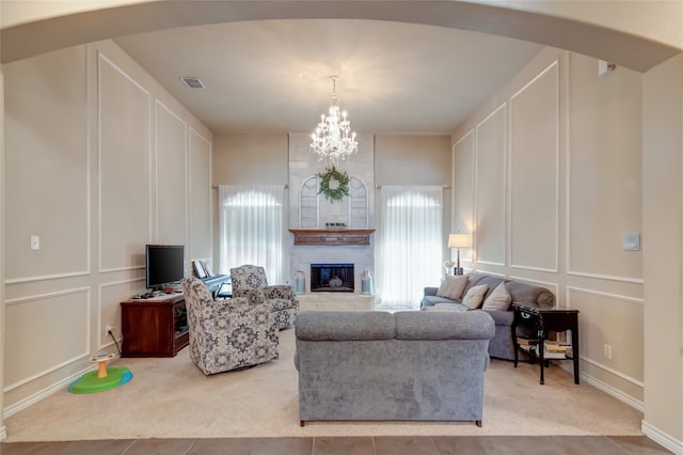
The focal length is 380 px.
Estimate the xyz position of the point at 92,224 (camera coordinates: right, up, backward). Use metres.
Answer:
(-2.46, 0.03, -3.72)

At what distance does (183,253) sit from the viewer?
523cm

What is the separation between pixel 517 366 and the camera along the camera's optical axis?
12.6 feet

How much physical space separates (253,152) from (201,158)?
108 centimetres

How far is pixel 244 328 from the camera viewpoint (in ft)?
12.3

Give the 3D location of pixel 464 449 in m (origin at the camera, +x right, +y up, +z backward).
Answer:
(0.77, -1.38, -2.35)

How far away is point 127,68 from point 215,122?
249 cm

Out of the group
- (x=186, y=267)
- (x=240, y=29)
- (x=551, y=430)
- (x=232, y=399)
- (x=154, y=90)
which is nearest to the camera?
(x=551, y=430)

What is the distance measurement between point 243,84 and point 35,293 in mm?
3376

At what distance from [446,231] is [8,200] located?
6595 millimetres

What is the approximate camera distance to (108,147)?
4.00m

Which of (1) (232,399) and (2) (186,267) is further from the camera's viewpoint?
(2) (186,267)

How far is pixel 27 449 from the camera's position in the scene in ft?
7.75

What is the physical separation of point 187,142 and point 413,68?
12.4 feet

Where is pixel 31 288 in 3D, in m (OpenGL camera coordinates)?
(-2.49, -0.49, -3.02)

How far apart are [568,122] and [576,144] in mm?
273

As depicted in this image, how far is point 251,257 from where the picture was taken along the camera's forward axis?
7297 millimetres

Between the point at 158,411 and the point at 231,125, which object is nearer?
the point at 158,411

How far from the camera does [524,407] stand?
2.93 metres

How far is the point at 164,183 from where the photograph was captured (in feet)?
17.4

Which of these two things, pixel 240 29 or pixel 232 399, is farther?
pixel 240 29

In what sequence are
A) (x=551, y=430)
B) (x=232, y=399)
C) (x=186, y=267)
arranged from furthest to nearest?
1. (x=186, y=267)
2. (x=232, y=399)
3. (x=551, y=430)

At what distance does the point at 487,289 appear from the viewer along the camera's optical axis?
459 centimetres
